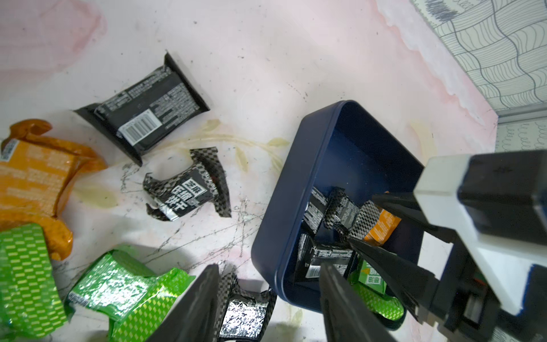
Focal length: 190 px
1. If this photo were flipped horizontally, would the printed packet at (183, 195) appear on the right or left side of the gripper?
right
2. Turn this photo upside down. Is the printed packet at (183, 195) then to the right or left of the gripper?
right
